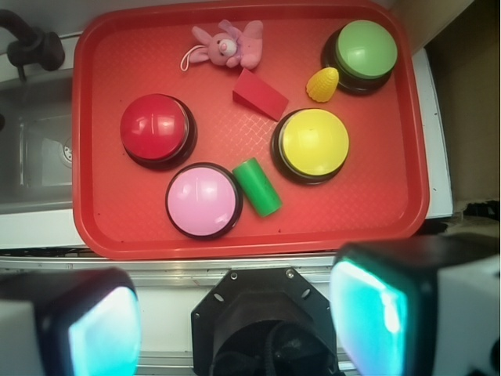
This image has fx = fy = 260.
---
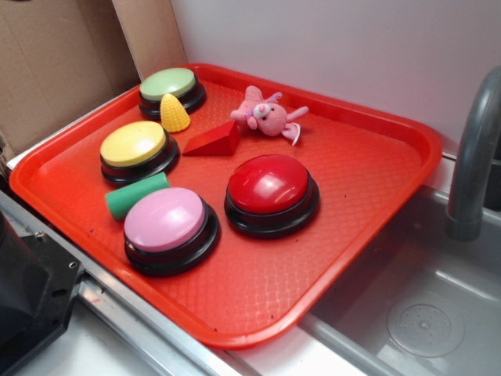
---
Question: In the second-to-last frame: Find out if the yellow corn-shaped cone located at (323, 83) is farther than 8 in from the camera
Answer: yes

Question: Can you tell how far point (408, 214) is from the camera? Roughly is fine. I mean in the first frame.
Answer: 12 in

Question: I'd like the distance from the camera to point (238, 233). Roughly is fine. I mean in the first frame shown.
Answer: 12 in

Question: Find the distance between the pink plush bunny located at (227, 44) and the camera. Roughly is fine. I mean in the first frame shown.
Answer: 11 in

